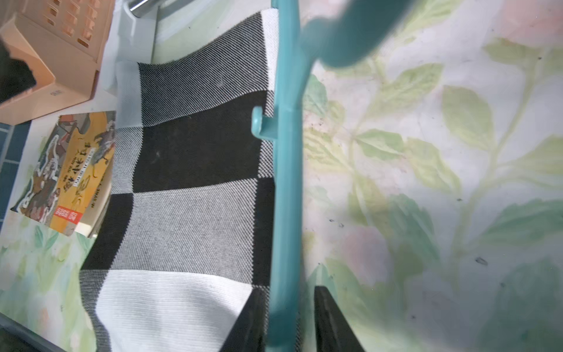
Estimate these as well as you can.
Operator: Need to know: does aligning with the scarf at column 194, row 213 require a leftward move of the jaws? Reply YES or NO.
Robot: YES
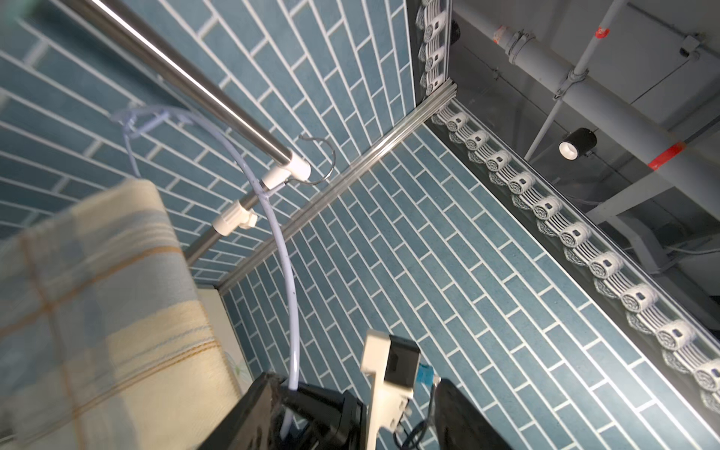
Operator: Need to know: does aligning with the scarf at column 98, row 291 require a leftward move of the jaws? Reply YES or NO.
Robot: YES
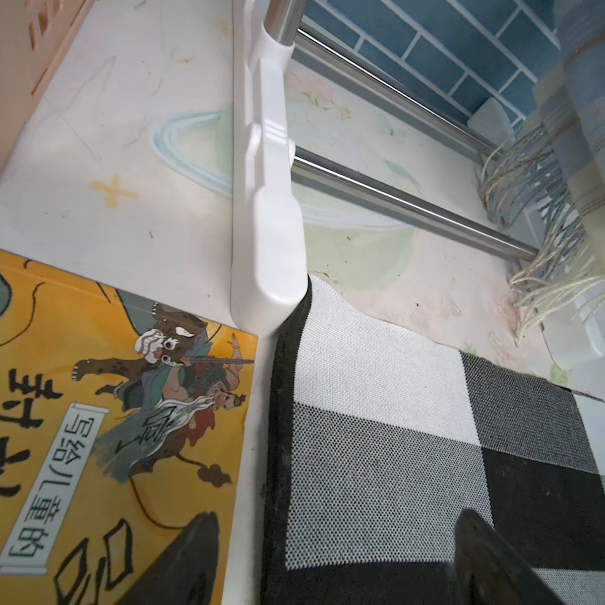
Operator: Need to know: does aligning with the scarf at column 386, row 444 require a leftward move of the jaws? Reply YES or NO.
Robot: NO
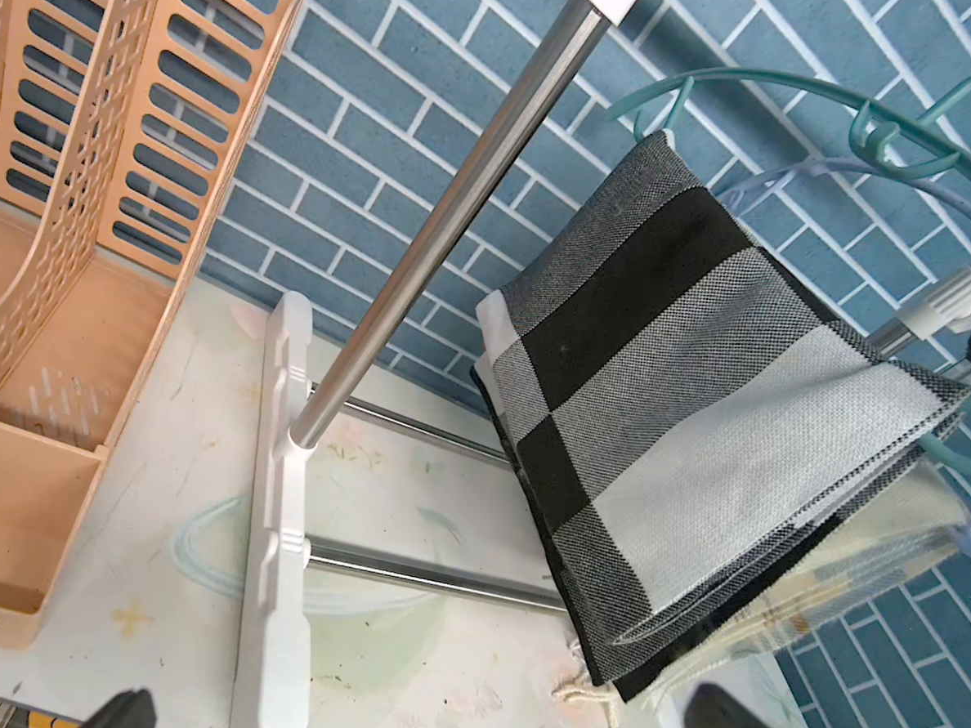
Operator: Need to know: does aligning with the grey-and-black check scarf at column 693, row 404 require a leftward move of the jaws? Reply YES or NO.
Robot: NO
